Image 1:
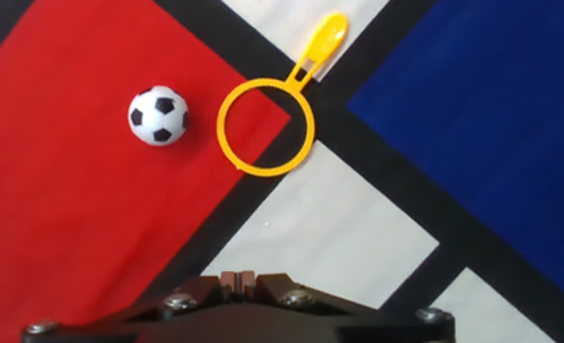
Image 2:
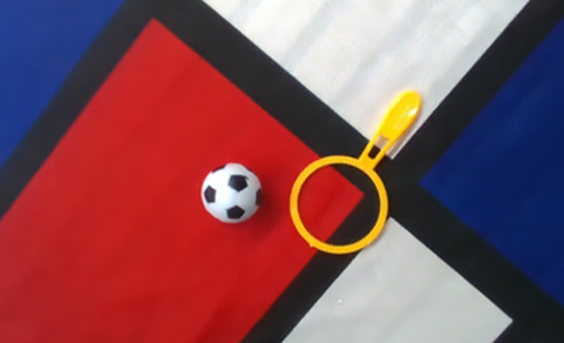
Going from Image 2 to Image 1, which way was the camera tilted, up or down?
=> down
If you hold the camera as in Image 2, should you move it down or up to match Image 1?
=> down
